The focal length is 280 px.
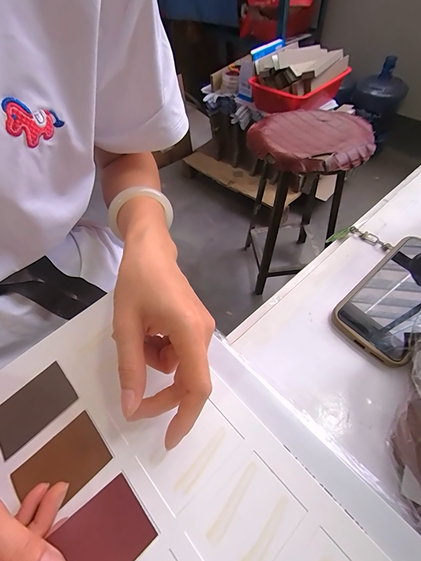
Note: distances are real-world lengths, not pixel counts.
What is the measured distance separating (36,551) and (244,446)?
0.474 feet

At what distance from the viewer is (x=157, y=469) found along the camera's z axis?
0.703 ft

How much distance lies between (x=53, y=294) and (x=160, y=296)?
0.560 feet

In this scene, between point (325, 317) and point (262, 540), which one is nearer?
point (262, 540)

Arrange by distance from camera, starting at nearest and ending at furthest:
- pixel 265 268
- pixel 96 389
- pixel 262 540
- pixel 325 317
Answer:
pixel 262 540, pixel 96 389, pixel 325 317, pixel 265 268

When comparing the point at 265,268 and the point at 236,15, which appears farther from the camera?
the point at 236,15

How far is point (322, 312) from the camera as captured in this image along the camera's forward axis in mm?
312

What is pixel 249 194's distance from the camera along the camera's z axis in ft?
4.746

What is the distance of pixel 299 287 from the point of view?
345mm

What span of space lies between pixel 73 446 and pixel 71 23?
11.86 inches

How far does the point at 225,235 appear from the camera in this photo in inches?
57.98

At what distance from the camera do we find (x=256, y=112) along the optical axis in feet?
4.292

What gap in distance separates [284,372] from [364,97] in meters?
1.951

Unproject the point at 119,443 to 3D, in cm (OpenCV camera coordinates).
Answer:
(-7.3, 13.1, 22.6)

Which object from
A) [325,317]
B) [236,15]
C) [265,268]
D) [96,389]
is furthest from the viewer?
[236,15]

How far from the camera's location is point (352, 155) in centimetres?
75.2

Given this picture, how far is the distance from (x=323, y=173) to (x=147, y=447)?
2.464ft

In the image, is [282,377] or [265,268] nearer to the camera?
[282,377]

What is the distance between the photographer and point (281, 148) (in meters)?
0.767

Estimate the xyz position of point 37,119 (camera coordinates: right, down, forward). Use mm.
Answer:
(-118, -110, 193)

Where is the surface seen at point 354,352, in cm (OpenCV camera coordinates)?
(14.8, 7.4, 28.9)

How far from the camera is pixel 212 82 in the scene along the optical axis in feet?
4.608

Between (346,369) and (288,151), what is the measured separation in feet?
2.148
